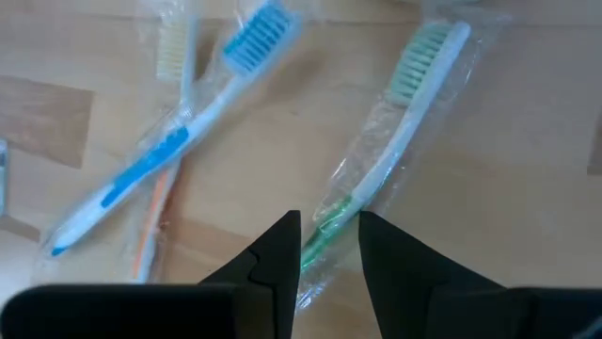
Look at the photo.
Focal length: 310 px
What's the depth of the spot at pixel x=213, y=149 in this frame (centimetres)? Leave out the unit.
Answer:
14.0
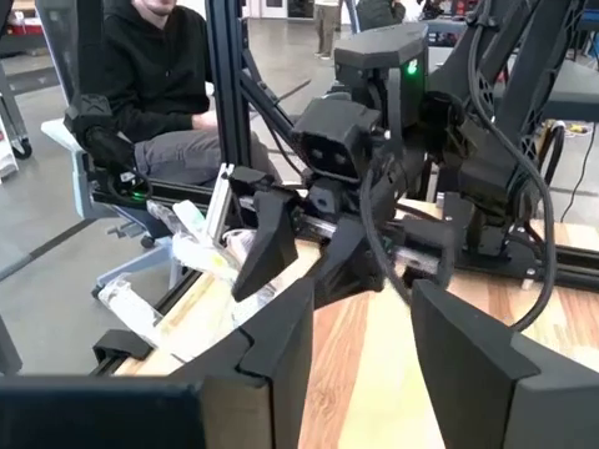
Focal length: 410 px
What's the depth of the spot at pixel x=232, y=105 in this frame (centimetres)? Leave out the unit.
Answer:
54.4
